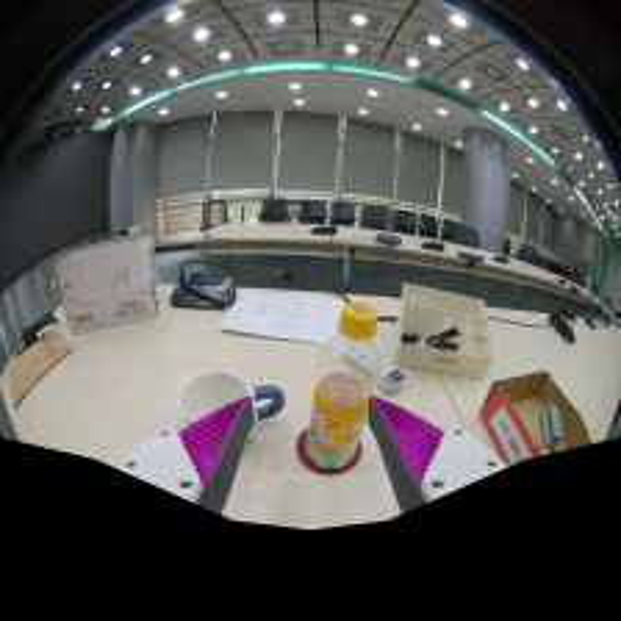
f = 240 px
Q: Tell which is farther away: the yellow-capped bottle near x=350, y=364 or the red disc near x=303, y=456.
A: red disc
